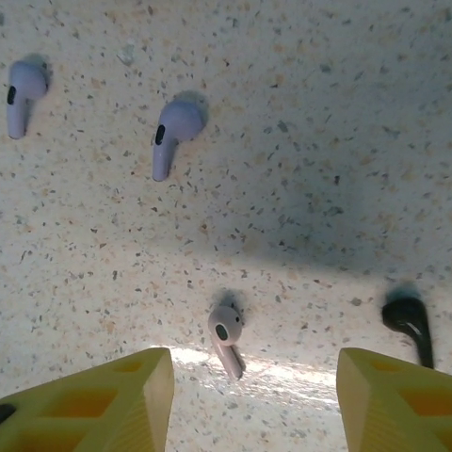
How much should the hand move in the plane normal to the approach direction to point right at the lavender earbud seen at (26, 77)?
9.6 centimetres to the left, 6.2 centimetres up

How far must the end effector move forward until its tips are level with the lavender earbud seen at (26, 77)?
9.9 centimetres

